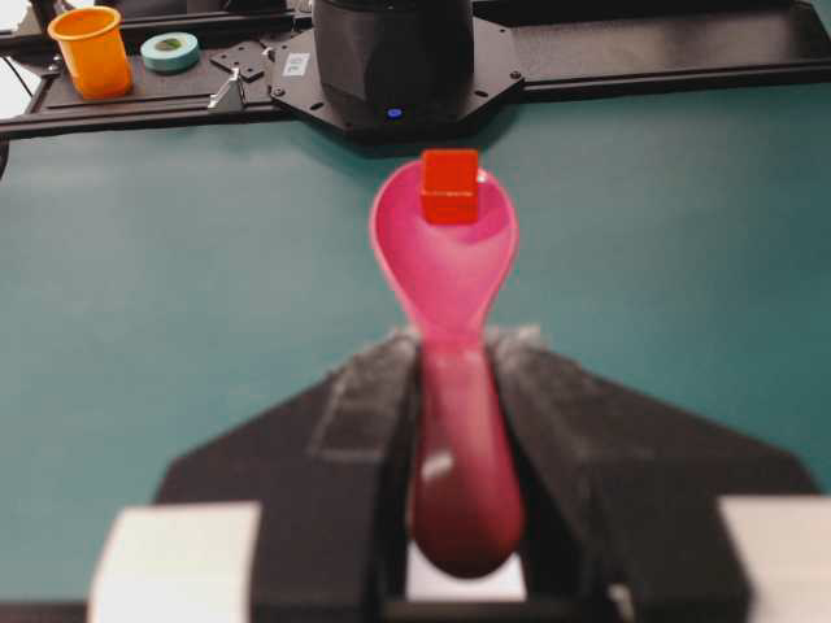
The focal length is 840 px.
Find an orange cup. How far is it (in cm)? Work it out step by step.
Position in the image: (92, 51)
Endpoints: (63, 59), (123, 47)
Span in the image = √((123 - 63)² + (59 - 47)²) = 61 px
True span ≈ 5.1 cm
Distance from the camera = focal length · true span / span in the image = 840 · 5.1 / 61 = 70.2 cm
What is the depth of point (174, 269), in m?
0.554
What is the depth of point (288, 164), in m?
0.640
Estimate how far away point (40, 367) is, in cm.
49.3
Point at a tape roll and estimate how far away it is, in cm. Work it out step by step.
Position in the image: (170, 51)
Endpoints: (140, 53), (200, 53)
Span in the image = 200 - 140 = 60 px
True span ≈ 5.3 cm
Distance from the camera = focal length · true span / span in the image = 840 · 5.3 / 60 = 74.2 cm
